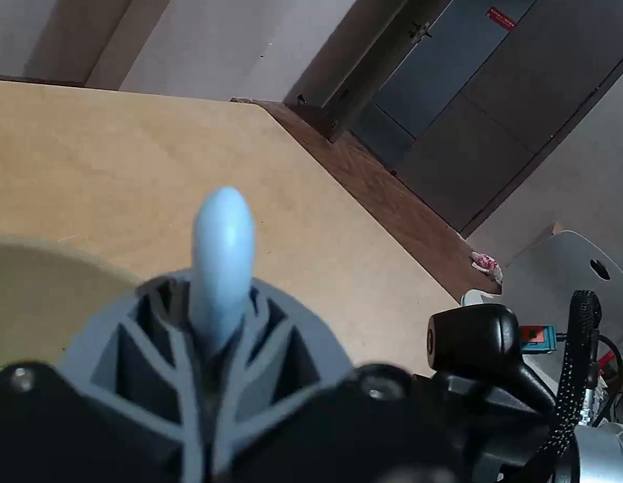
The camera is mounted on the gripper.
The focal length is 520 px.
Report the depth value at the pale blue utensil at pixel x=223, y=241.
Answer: About 9.8 cm.
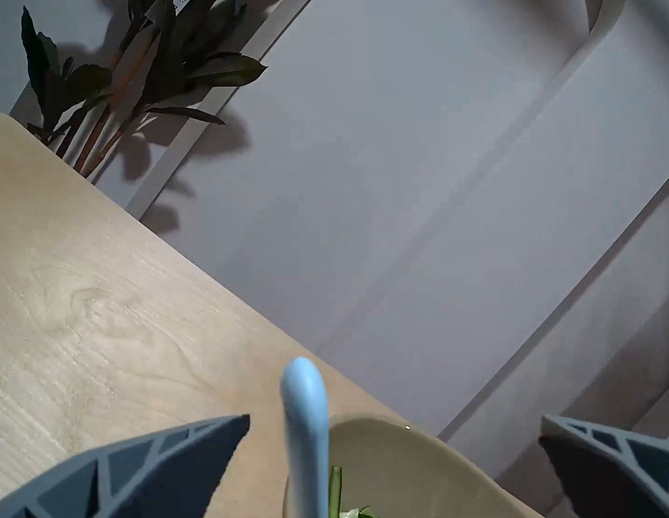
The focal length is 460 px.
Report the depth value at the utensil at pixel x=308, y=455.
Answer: About 9.2 cm.
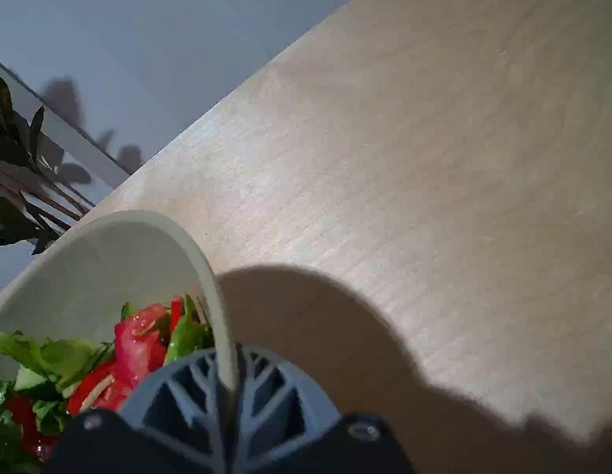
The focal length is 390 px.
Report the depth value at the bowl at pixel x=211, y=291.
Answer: About 11.6 cm.
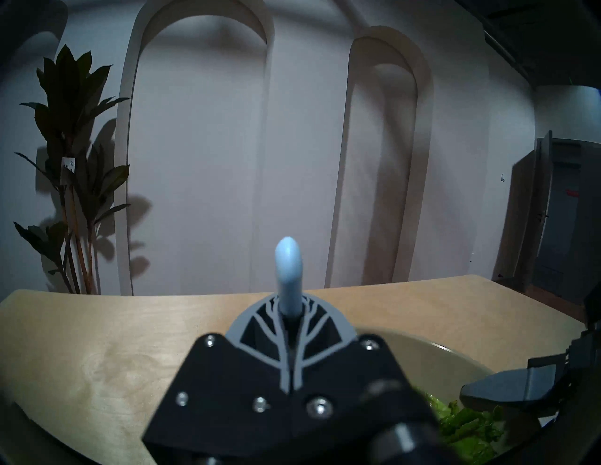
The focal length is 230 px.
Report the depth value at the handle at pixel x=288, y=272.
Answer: About 8.9 cm.
